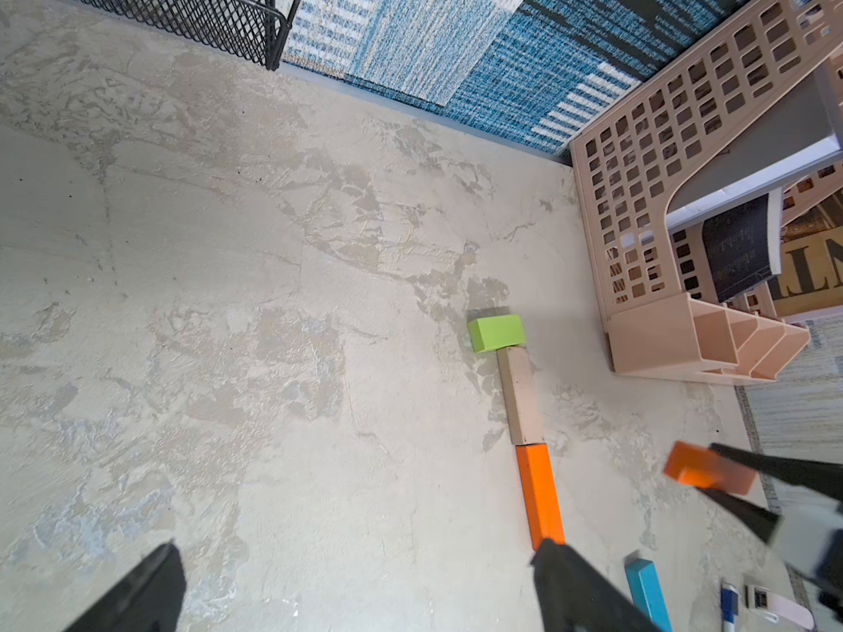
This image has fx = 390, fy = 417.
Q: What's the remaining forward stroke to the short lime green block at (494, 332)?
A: About 28.4 cm.
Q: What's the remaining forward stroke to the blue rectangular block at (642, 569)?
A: About 20.0 cm.
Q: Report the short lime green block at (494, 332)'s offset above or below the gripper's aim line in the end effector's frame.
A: 7.7 cm down.
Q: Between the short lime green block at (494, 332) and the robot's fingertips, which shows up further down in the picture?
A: The robot's fingertips.
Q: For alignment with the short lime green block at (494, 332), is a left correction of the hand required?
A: No.
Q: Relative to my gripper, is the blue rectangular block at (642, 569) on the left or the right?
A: Right.
